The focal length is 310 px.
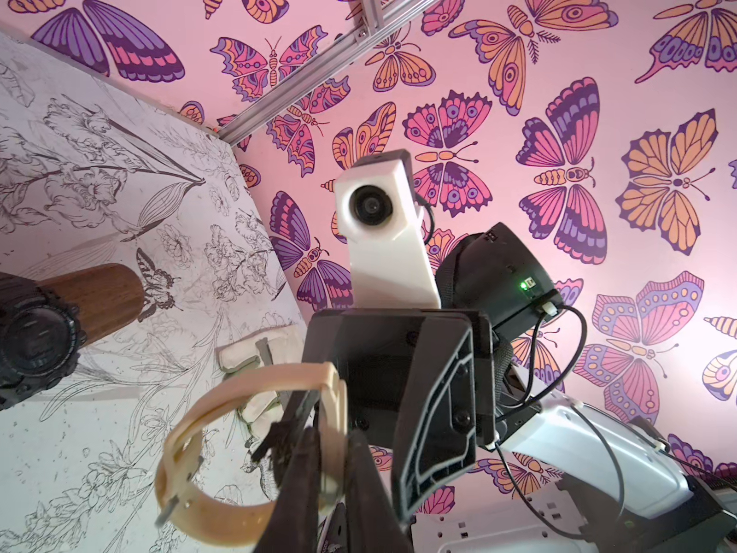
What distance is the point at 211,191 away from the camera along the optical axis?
552mm

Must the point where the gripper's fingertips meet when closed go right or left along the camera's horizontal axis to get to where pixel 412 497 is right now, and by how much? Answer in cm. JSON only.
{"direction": "right", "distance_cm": 2.4}

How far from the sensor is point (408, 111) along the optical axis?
2.155ft

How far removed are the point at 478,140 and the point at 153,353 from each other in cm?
64.5

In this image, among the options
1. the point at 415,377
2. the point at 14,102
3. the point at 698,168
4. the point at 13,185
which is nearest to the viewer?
the point at 415,377

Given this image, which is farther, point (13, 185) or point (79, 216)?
point (79, 216)

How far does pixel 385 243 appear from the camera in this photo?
0.163 meters

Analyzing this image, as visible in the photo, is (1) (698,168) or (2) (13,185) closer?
(2) (13,185)

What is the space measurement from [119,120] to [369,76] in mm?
480

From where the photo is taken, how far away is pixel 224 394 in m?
0.098

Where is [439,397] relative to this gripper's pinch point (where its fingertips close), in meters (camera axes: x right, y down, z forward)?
(0.037, -0.006, 0.028)

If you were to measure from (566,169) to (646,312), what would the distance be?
0.921 feet

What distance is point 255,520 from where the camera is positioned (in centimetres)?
10.4

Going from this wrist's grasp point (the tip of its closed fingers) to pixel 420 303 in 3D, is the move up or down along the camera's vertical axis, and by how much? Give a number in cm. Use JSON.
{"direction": "up", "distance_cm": 3.5}

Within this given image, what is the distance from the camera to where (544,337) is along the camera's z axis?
65.5cm

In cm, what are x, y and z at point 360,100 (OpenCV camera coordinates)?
(-2.1, -36.0, 67.3)

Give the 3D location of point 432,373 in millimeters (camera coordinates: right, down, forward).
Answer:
(24, 36, 127)

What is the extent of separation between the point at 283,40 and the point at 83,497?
2.241ft

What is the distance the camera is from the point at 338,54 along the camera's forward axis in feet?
2.141

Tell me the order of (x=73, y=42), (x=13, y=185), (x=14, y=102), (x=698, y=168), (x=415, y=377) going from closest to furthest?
(x=415, y=377)
(x=13, y=185)
(x=14, y=102)
(x=73, y=42)
(x=698, y=168)

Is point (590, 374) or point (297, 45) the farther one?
point (590, 374)

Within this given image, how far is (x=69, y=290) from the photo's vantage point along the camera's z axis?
187 millimetres

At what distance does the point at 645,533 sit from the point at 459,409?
0.326 metres

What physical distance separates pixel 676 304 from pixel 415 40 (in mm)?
665

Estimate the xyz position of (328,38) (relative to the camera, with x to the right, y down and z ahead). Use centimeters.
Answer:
(-8.5, -46.0, 62.7)

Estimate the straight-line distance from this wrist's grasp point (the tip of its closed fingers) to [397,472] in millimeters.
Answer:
20

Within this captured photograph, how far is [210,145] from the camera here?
613 mm
